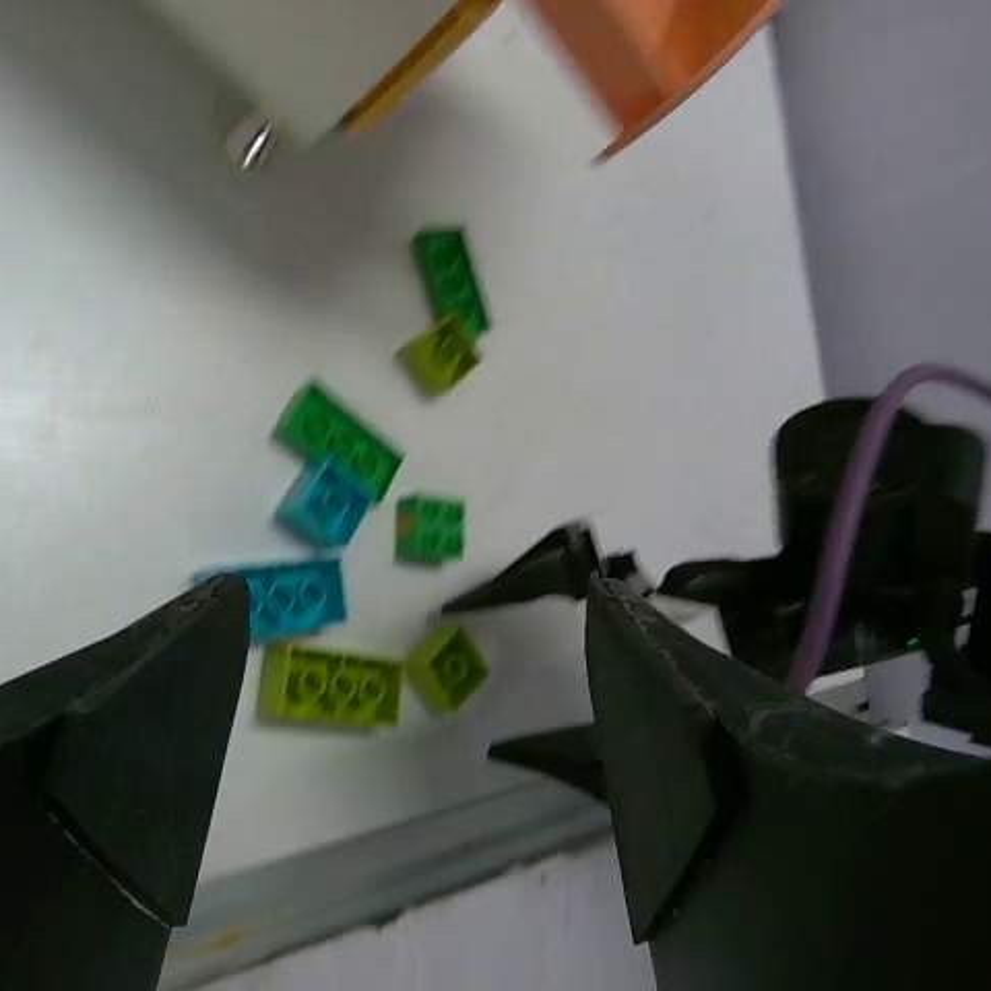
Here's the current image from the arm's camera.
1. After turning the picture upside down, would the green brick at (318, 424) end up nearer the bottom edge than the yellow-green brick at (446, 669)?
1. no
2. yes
2
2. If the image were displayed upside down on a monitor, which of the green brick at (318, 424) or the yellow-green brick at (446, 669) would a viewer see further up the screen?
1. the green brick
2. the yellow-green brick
2
